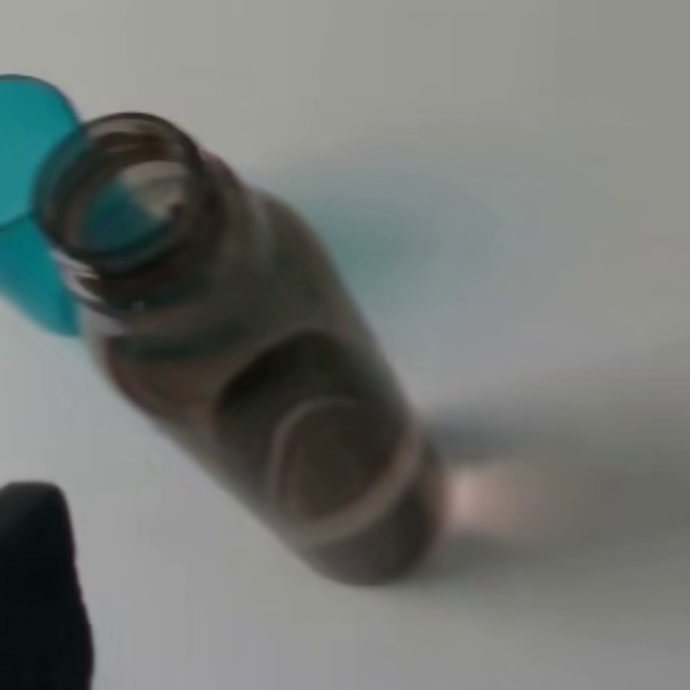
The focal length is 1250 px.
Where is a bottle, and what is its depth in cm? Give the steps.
Position in the image: (222, 325)
Edge pixels: (167, 432), (326, 257)
Size in pixels = √((326 - 167)² + (432 - 257)²) = 236 px
Physical size ≈ 6.0 cm
Depth = focal length · physical size / size in pixels = 1250 · 6.0 / 236 = 31.8 cm
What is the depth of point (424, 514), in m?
0.430
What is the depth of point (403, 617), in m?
0.438
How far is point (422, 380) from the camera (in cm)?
48.7
